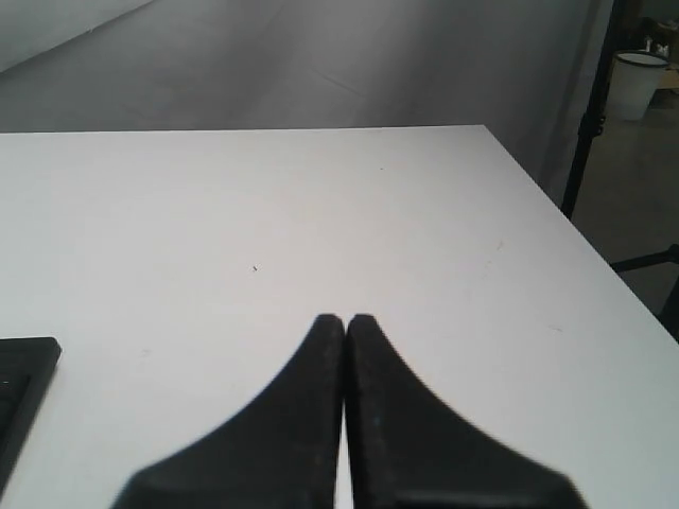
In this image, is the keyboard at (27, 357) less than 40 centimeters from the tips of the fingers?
yes
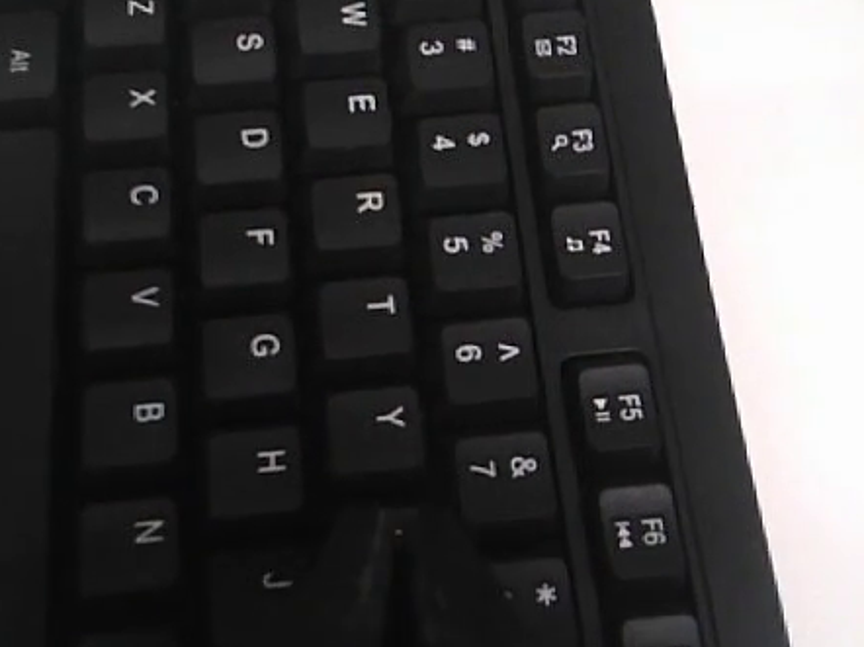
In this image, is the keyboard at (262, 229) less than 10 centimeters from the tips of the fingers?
yes
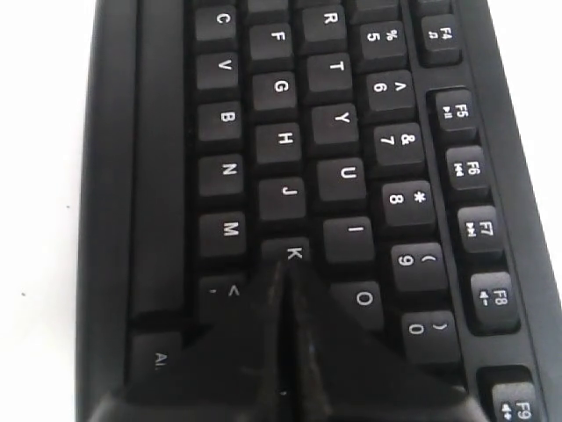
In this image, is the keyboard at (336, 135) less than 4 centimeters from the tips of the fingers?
no
